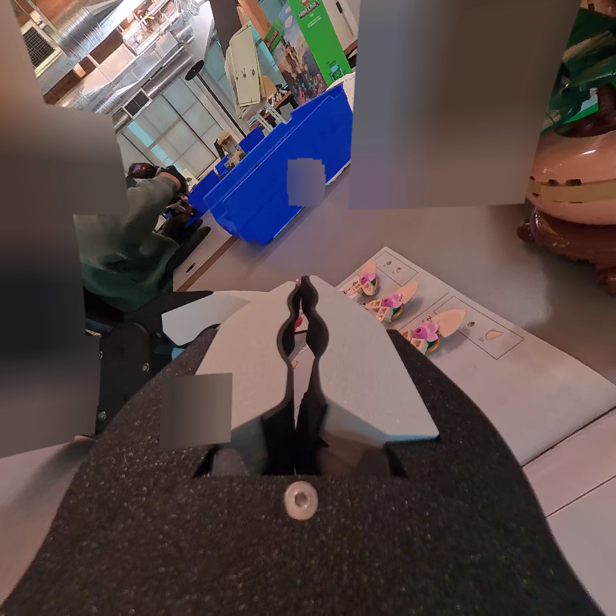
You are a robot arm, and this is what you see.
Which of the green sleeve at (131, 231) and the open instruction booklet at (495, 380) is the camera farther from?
The green sleeve.
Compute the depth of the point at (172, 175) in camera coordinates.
86.3cm.
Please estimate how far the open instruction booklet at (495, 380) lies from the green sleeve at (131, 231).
81.7cm.
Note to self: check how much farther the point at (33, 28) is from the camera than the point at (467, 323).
273.8cm.
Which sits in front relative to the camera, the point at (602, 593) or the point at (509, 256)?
The point at (602, 593).
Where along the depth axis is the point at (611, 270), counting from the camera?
13.3cm.
